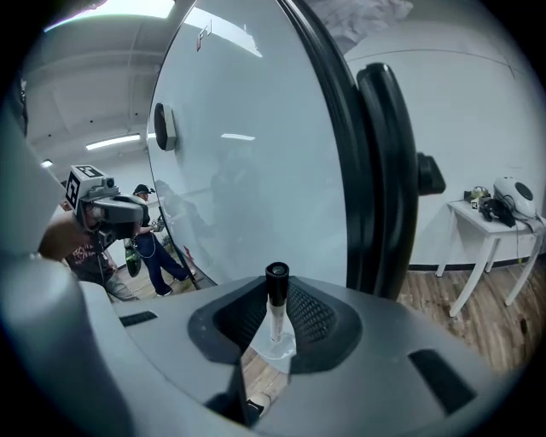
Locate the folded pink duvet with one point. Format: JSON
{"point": null}

How far back from the lens is the marker, in inches? Format: JSON
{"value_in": 3.9}

